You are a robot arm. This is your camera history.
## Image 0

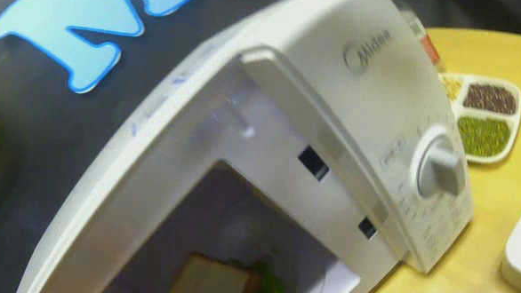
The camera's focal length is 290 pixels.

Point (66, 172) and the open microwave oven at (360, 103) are 47 cm apart.
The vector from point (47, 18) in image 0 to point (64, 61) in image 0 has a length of 11 cm.
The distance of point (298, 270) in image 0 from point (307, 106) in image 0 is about 22 cm.
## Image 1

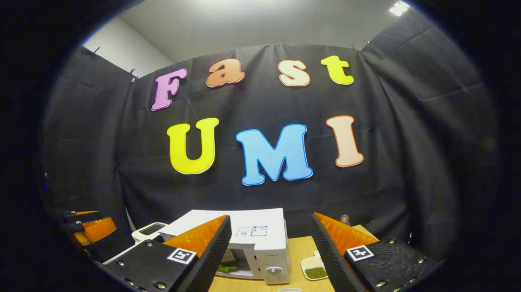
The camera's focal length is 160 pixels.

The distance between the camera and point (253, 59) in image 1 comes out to 78 cm.
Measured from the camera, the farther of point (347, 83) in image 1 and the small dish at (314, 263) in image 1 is point (347, 83) in image 1.
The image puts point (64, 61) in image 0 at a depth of 38 cm.
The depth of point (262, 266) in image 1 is 28 cm.
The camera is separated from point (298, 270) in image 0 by 26 cm.
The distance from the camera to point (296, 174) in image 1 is 69 cm.
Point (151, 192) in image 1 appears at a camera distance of 68 cm.
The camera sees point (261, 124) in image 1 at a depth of 73 cm.
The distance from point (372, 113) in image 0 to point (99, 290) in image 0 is 16 cm.
